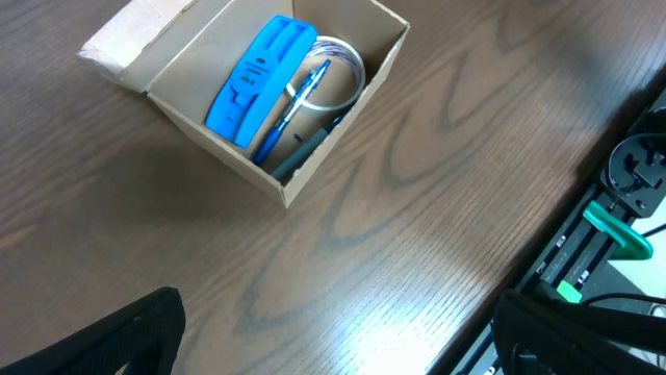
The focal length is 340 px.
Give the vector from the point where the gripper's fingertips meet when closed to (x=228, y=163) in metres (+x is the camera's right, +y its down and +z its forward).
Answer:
(-0.103, -0.058, 0.234)

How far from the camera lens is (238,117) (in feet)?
1.145

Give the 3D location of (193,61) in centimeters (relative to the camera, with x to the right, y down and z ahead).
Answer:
(-12.2, -10.8, 28.9)

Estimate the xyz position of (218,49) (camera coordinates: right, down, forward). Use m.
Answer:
(-0.109, -0.129, 0.312)

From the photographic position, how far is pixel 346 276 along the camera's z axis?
34.7 centimetres

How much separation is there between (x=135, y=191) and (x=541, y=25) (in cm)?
53.0

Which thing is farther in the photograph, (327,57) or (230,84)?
(327,57)

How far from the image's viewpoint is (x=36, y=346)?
0.311m

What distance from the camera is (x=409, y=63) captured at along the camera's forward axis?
0.408m

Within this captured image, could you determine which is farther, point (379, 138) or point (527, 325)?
point (379, 138)

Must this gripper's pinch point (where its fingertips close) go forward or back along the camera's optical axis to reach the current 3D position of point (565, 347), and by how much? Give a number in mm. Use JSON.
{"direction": "back", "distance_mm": 29}

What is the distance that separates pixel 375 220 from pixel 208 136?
0.188 metres

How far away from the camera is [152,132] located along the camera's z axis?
0.364 m

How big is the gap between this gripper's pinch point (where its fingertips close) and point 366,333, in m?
0.268

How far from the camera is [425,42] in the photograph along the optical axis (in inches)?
16.36

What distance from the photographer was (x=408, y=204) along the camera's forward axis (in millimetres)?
369

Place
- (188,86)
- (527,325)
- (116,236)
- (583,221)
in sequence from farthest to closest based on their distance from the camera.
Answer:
(583,221) → (116,236) → (188,86) → (527,325)

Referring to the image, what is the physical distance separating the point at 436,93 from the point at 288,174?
20.1cm

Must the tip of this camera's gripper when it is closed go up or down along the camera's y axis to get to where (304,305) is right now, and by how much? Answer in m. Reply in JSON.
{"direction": "down", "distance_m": 0.084}

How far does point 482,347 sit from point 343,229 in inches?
6.96

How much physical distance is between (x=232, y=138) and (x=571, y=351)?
33.1 cm

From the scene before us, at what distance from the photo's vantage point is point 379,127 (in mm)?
386

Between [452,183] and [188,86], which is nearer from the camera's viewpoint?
[188,86]

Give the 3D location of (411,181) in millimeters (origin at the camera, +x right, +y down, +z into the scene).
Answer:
(84, -7, 375)

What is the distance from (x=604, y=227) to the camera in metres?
0.356

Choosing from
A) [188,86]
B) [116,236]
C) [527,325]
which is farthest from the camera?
[116,236]

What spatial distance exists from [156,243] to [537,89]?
0.472m
